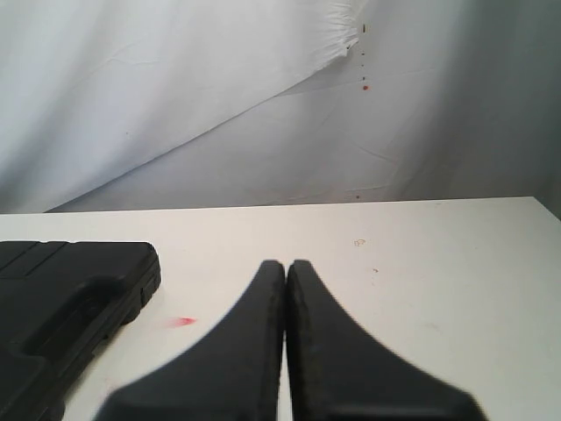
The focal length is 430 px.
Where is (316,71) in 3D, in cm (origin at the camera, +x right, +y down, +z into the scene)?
(7.2, -24.1, 85.7)

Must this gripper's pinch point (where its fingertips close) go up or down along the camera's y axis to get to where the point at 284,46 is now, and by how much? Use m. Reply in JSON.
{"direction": "up", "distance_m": 0.317}

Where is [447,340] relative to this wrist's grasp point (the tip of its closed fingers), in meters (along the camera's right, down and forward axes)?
(0.157, 0.106, 0.292)

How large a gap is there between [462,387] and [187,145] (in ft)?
2.426

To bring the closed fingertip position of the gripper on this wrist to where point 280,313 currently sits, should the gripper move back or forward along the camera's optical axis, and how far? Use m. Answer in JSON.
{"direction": "back", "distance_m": 0.029}

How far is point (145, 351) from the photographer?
0.423 m

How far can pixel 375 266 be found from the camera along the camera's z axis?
53.2cm

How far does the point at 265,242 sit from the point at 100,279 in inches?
8.88

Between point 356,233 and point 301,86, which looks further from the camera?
point 301,86

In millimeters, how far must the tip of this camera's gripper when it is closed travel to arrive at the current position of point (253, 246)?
473

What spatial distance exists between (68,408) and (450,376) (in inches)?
12.76

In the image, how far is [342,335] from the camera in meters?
0.078

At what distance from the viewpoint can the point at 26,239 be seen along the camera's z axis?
25.92 inches

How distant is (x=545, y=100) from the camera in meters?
0.849

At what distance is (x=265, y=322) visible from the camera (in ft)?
0.270

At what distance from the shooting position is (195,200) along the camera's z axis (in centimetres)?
101.6

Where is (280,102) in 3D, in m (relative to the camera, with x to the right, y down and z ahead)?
(0.003, -0.189, 0.899)

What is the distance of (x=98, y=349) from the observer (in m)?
0.409

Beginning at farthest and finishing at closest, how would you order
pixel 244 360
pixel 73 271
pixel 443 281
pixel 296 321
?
pixel 443 281, pixel 73 271, pixel 296 321, pixel 244 360

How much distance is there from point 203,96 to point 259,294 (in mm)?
842

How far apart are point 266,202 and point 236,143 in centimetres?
15.8

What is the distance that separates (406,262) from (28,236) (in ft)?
1.817

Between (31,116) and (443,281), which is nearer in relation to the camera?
(443,281)

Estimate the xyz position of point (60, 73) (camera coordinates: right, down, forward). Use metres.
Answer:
(-0.440, -0.241, 0.877)

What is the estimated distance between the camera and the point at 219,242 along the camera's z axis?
1.996ft

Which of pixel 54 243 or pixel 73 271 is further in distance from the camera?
pixel 54 243

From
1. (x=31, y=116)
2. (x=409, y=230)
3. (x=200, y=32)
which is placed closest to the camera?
(x=409, y=230)
